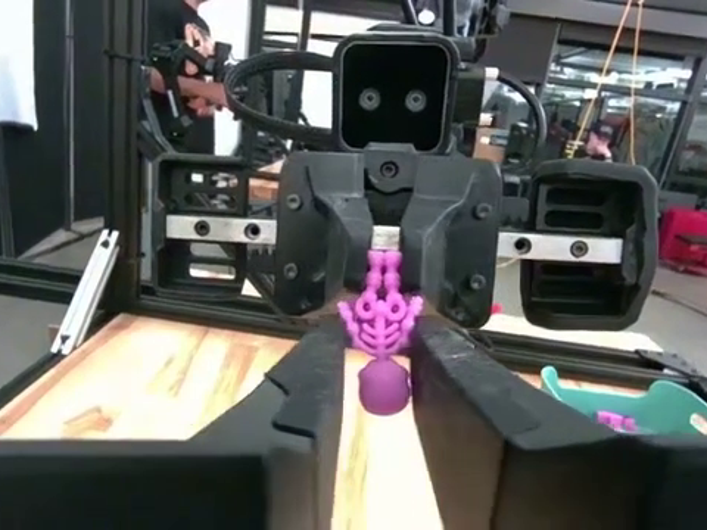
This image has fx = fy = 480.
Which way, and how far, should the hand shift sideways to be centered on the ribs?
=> 0.1 cm left
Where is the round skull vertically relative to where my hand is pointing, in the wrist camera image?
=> 0.4 cm down
